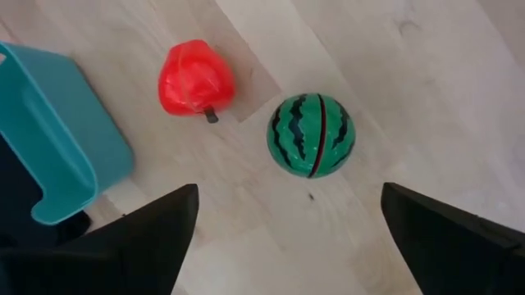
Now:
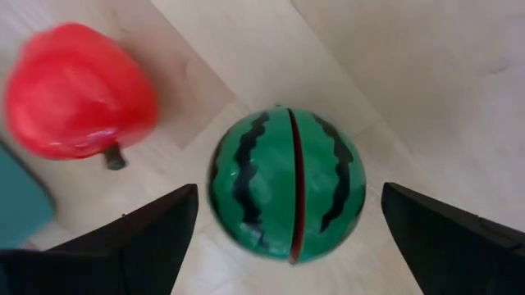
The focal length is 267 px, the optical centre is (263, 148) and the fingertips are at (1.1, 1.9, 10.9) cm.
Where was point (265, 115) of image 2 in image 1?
[305, 94]
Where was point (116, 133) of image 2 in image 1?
[215, 100]
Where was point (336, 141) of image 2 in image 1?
[343, 113]
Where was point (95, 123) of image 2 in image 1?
[206, 93]
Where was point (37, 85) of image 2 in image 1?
[178, 72]
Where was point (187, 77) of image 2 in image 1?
[252, 77]
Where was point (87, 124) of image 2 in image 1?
[202, 93]
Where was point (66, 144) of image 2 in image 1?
[189, 103]
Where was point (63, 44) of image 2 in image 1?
[193, 50]
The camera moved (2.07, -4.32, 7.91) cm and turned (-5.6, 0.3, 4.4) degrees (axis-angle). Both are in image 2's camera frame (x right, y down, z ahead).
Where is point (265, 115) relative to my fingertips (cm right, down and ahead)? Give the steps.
In image 1: (305, 94)
Lens distortion: small
With the camera's turn undone = (305, 94) rotated by (5.6, -0.3, -4.4) degrees = (299, 63)
Disparity in y = 63 - 115 = -52 px
Pixels from centre = 63 - 148 = -85 px
Depth = (focal length · move down - pixels from centre · move ahead) / disparity = (267 · (-4.32) - (-85) · 7.91) / (-52) = (-1153.44 - (-672.35)) / (-52) = -481.09 / (-52) = 9.3 cm
Right of the camera = (x - centre x) · depth / focal length = (265 - 263) · 9.3 / 267 = 0.1 cm
Down from the camera = (y - centre y) · depth / focal length = (115 - 148) · 9.3 / 267 = -1.1 cm
From the fingertips = (right, down, depth) - fingertips = (0.1, -1.1, 9.3) - (1.1, 1.9, 10.9) = (-1.0, -3.0, -1.6) cm
Would closing now pinch that exact spot? no
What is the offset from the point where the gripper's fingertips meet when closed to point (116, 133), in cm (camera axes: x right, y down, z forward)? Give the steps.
In image 1: (215, 100)
Lens distortion: small
With the camera's turn undone = (215, 100) rotated by (5.6, -0.3, -4.4) degrees = (208, 76)
Disparity in x = 208 - 116 = 92 px
Pixels from centre = 208 - 263 = -55 px
Depth = (focal length · move right - pixels from centre · move ahead) / disparity = (267 · 2.07 - (-55) · 7.91) / 92 = (552.69 - (-435.05)) / 92 = 987.74 / 92 = 10.7 cm
Right of the camera = (x - centre x) · depth / focal length = (116 - 263) · 10.7 / 267 = -5.9 cm
Down from the camera = (y - centre y) · depth / focal length = (133 - 148) · 10.7 / 267 = -0.6 cm
From the fingertips = (right, down, depth) - fingertips = (-5.9, -0.6, 10.7) - (1.1, 1.9, 10.9) = (-7.0, -2.5, -0.2) cm
Would closing now pinch that exact spot? no
